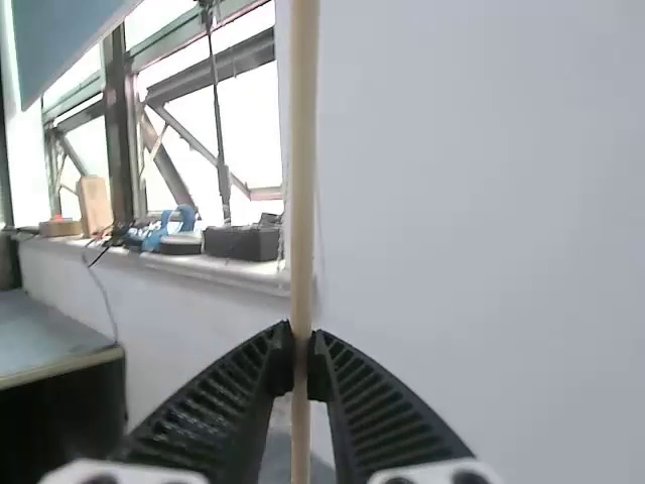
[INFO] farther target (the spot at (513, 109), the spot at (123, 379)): The spot at (123, 379)
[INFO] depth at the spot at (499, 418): 43 cm
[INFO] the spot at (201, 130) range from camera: 99 cm
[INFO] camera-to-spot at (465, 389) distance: 46 cm
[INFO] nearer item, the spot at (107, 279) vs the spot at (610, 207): The spot at (610, 207)
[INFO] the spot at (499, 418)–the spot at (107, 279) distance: 92 cm
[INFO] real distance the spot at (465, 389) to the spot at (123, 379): 85 cm
